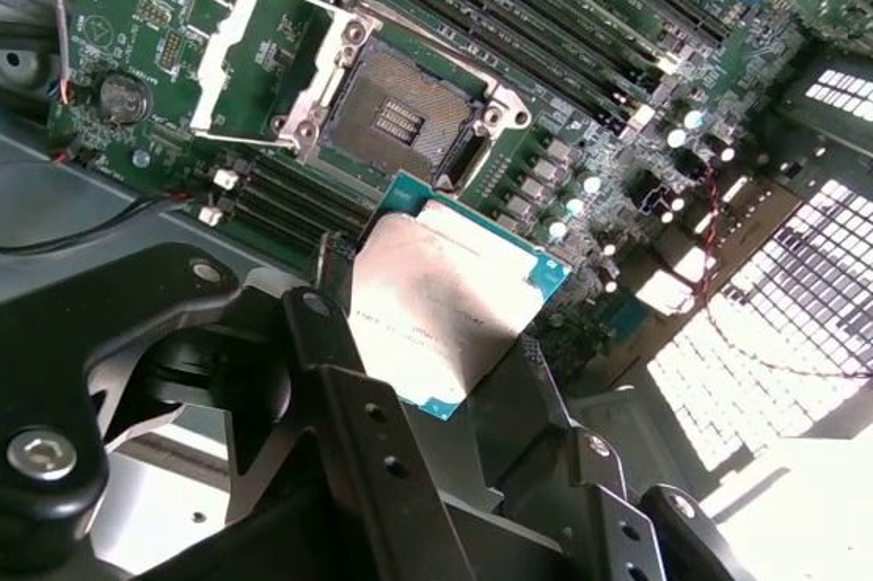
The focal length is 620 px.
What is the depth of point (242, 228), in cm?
31.3
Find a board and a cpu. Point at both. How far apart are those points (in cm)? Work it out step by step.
Board: at (127, 32), depth ≈ 26.5 cm
Cpu: at (449, 291), depth ≈ 14.6 cm
Difference in the image plane ≈ 17.5 cm
Depth difference = 26.5 - 14.6 = 11.9 cm
Distance = √(difference in the image plane² + depth difference²) = √(17.5² + 11.9²) = 21.2 cm
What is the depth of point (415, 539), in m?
0.070
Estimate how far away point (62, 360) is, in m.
0.075
